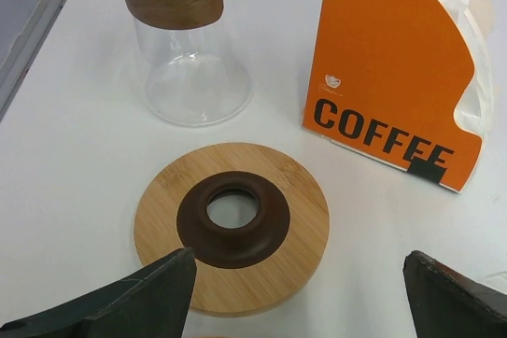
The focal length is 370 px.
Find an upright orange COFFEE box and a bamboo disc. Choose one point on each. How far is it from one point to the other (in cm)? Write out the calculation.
Upright orange COFFEE box: at (393, 83), depth ≈ 22.1 cm
Bamboo disc: at (274, 185), depth ≈ 23.9 cm
Offset in the image plane ≈ 9.5 cm
Depth offset = 23.9 - 22.1 = 1.8 cm
Distance = sqrt(offset in the image plane^2 + depth offset^2) = sqrt(9.5^2 + 1.8^2) = 9.7 cm
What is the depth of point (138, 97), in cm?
29.3
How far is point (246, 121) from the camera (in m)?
0.288
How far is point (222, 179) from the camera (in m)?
0.233
